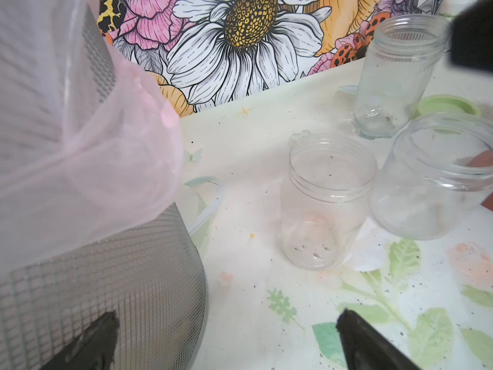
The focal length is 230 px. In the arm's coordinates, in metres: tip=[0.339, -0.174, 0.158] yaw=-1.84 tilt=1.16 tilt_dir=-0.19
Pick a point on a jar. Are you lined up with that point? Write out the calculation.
Jar: pixel (431, 182)
Where the gripper would land if lowered straight down: (260, 363)
Error right in the picture ~ 0.164 m
Error up in the picture ~ 0.112 m
Picture right, in the arm's axes = (cos(yaw), sin(yaw)) = (cos(-1.84), sin(-1.84)) = (-0.266, -0.964)
Picture up, in the arm's axes = (-sin(yaw), cos(yaw)) = (0.964, -0.266)
Move = error right * picture right + error up * picture up = 0.164 * (-0.266, -0.964) + 0.112 * (0.964, -0.266) = (0.064, -0.188) m
Target = tip + move = (0.339, -0.174) + (0.064, -0.188) = (0.403, -0.362) m
Distance to move = sqrt(0.064**2 + (-0.188)**2) = 0.199 m
Lined up (within 0.02 m)? 0.199 >= 0.02, so no
